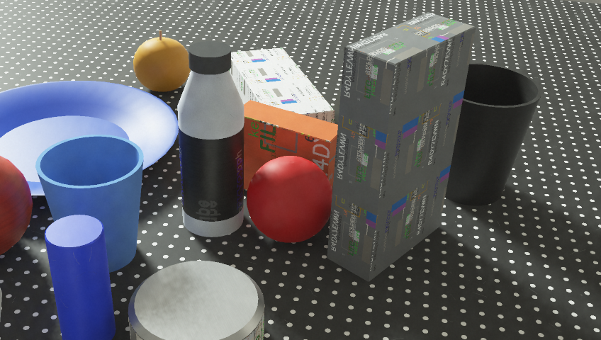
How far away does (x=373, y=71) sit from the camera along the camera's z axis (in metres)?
0.46

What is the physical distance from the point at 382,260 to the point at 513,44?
522mm

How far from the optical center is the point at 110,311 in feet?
1.52

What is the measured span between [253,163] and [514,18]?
0.59m

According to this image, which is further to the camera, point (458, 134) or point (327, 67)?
point (327, 67)

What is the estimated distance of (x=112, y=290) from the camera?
51.3 cm

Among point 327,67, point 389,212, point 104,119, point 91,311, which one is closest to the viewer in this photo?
point 91,311

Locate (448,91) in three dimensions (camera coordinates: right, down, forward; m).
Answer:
(0.104, -0.056, 0.512)

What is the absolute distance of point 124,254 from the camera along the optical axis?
528 mm

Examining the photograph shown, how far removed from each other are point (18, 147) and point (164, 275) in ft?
0.88

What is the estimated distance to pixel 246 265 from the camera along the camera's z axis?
1.779ft

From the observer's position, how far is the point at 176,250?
554 millimetres

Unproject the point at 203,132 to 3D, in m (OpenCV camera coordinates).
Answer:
(-0.069, -0.027, 0.522)

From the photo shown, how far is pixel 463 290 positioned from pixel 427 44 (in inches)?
7.19

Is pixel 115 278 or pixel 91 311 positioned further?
pixel 115 278

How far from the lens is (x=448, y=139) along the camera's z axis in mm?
542

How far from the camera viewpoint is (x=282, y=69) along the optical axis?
2.482 feet

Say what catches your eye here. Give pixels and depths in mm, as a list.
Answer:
- ball (289, 199): 527 mm
- cup (490, 132): 576 mm
- plate (80, 115): 722 mm
- bottle (211, 143): 526 mm
